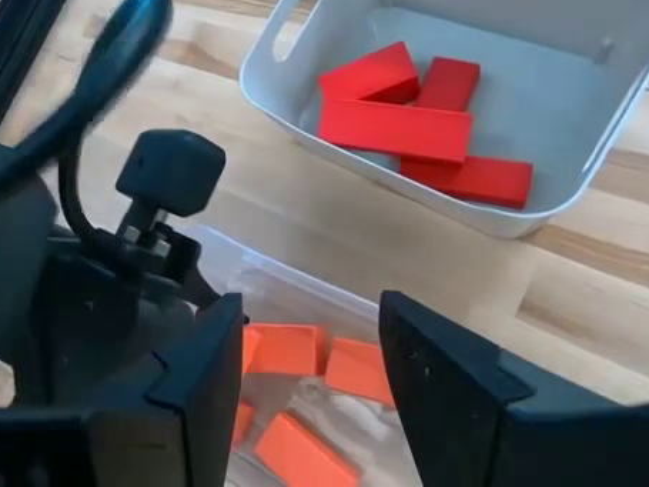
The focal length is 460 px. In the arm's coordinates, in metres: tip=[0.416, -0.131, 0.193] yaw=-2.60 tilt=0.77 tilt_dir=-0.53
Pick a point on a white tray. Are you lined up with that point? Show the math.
White tray: at (606, 59)
Spot straight below the gripper: (428, 349)
Gap right in the picture: about 0.122 m
Gap up in the picture: about 0.167 m
Picture right, in the arm's axes = (cos(yaw), sin(yaw)) = (cos(-2.60), sin(-2.60)) = (-0.857, -0.516)
Picture up, in the arm's axes = (-sin(yaw), cos(yaw)) = (0.516, -0.857)
Move = gap right * picture right + gap up * picture up = 0.122 * (-0.857, -0.516) + 0.167 * (0.516, -0.857) = (-0.018, -0.206) m
Goal = tip + move = (0.416, -0.131) + (-0.018, -0.206) = (0.398, -0.337) m
Length of the move = sqrt((-0.018)^2 + (-0.206)^2) = 0.207 m
Lined up (within 0.02 m)? 0.207 >= 0.02, so no
